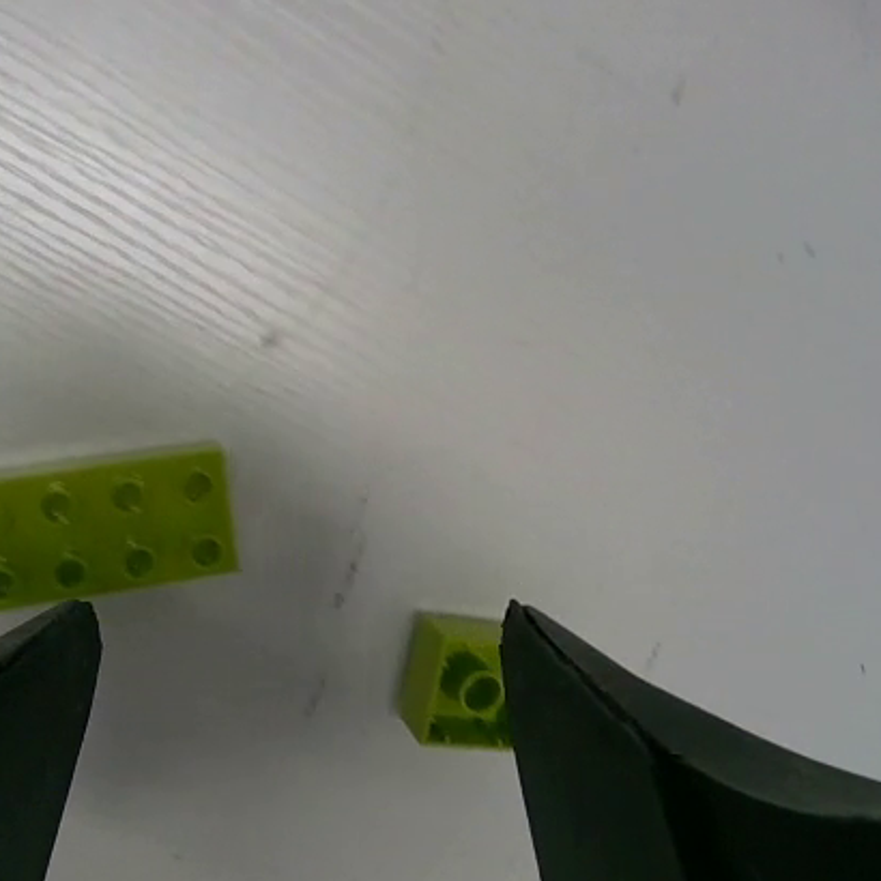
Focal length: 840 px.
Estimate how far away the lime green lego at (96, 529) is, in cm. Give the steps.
Physical size ≈ 3.2 cm
Opposite edges: (85, 460), (106, 591)
Apparent size = √((106 − 85)² + (591 − 460)²) = 133 px
Depth = focal length × physical size ÷ apparent size = 840 × 3.2 ÷ 133 = 20.2 cm
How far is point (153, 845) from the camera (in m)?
0.243
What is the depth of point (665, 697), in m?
0.102
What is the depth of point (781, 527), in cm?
26.8
